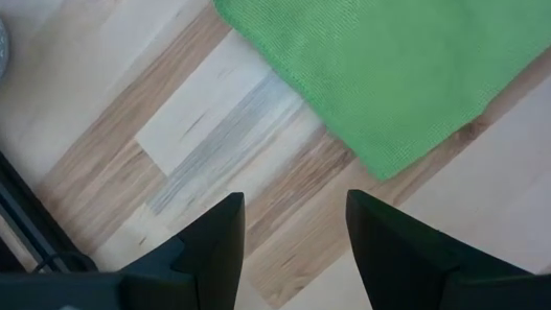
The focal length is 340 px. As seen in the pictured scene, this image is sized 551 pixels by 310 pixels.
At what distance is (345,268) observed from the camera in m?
0.24

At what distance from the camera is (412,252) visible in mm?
68

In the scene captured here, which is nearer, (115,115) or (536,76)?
(536,76)

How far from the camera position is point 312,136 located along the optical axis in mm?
244

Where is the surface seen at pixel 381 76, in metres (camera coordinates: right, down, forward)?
(0.072, -0.054, 0.234)

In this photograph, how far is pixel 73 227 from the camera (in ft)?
0.93

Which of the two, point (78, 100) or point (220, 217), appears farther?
point (78, 100)

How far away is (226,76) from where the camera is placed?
25.4 centimetres

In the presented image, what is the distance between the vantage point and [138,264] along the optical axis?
61 mm

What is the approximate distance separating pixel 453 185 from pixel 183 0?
23.8 centimetres

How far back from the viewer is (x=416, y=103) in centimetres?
23.1

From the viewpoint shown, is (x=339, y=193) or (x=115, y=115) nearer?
(x=339, y=193)

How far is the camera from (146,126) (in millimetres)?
268

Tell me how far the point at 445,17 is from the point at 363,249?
0.20 m

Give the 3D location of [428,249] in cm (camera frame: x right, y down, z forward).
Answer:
(3.0, 1.9, 6.8)

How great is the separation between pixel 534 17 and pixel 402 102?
0.10 metres

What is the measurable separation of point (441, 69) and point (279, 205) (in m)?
0.14
